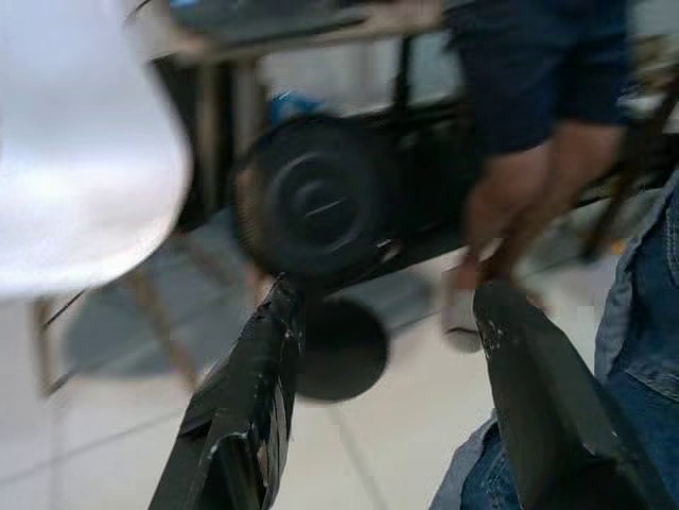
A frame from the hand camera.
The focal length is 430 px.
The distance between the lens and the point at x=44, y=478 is 33.7 in.
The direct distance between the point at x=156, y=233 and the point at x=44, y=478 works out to 21.6 in.
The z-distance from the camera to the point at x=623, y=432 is 2.4 in.
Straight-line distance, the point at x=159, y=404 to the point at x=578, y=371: 41.4 in.
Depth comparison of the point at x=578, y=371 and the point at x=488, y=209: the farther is the point at x=488, y=209.
